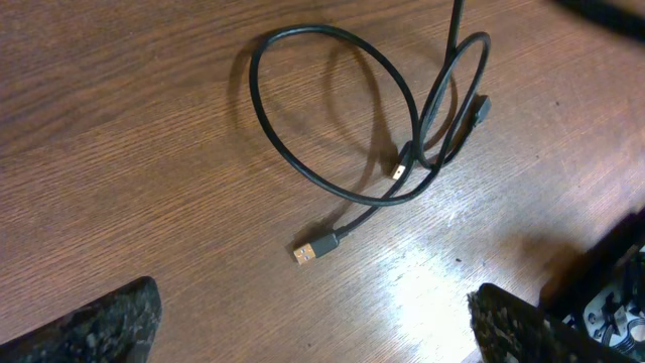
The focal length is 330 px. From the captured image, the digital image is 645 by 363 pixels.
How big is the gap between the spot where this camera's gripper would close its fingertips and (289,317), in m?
0.150

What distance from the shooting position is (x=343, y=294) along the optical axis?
0.247 metres

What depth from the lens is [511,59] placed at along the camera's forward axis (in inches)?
12.54

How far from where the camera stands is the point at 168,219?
0.657 feet

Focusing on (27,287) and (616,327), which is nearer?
(27,287)

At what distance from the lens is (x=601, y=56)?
0.377 m

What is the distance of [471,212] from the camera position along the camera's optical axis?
0.977 ft

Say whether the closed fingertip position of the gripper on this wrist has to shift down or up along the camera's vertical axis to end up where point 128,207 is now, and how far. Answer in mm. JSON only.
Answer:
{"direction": "up", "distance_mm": 19}

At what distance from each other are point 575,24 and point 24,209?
51.3 cm

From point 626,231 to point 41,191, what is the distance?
57.5cm

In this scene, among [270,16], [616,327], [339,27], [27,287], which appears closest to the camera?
[27,287]

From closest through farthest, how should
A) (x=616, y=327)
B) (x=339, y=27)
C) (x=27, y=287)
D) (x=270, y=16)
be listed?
(x=27, y=287)
(x=270, y=16)
(x=339, y=27)
(x=616, y=327)

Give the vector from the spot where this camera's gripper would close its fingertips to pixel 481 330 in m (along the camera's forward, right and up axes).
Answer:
(-0.004, 0.046, -0.008)

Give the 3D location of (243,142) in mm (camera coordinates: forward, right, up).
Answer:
(218, -53, 26)

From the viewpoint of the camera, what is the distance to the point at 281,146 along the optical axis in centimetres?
21.4

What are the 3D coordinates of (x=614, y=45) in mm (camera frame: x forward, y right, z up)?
(387, 347, 162)

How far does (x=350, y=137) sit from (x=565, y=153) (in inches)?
10.37

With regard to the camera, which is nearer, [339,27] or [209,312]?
[209,312]

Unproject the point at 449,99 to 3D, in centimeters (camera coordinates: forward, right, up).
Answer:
(28.8, 11.2, 7.3)

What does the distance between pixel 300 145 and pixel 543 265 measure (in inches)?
11.40

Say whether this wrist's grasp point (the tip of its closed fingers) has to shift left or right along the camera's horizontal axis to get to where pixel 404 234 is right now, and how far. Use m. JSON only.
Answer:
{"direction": "right", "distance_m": 0.068}

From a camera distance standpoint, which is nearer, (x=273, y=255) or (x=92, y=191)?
(x=92, y=191)

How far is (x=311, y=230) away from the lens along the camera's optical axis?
0.237 m

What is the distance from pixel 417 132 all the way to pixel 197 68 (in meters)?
0.166

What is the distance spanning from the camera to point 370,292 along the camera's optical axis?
0.256 m

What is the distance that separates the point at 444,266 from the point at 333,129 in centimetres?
15.6

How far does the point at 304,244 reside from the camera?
0.235 m
